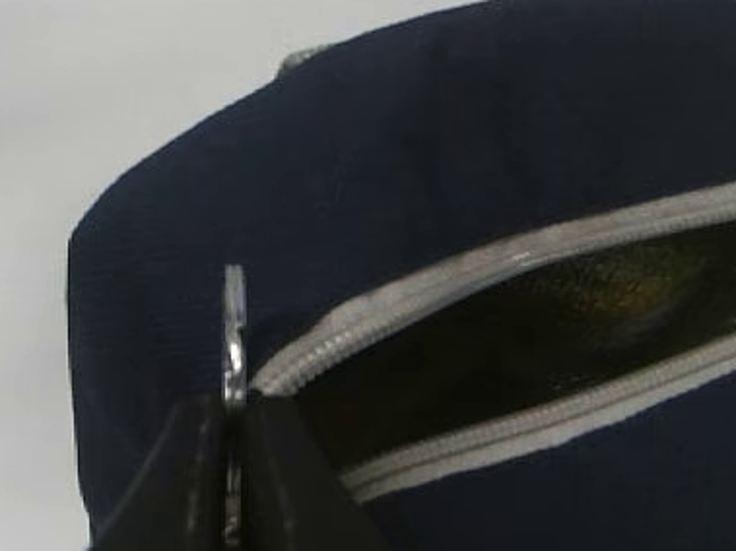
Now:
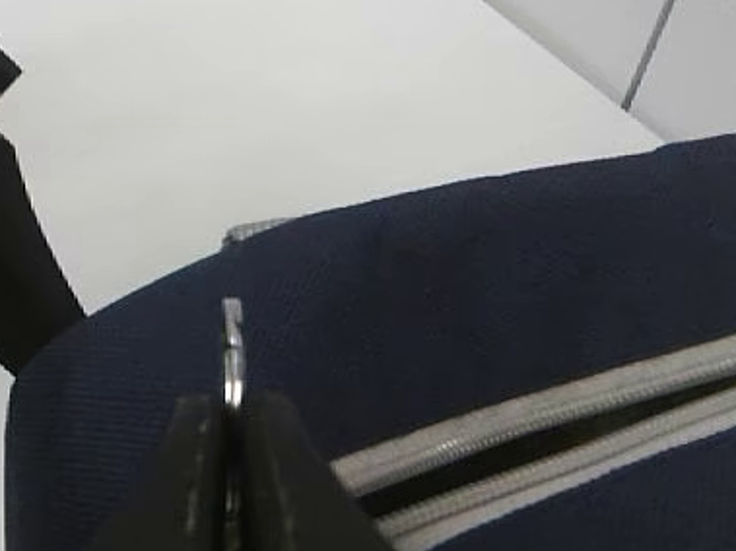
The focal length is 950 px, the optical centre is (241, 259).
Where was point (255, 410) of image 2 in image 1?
on the gripper
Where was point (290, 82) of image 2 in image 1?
out of view
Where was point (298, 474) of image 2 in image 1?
on the gripper
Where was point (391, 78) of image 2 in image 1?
out of view
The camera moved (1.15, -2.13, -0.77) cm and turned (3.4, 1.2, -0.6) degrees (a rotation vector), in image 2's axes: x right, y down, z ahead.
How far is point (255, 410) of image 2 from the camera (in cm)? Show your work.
Same point in image 1: it moves with the camera, so can't triangulate
Depth ≈ 11.0 cm
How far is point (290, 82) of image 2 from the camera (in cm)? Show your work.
Same point in image 1: out of view, so can't triangulate
Depth ≈ 59.4 cm
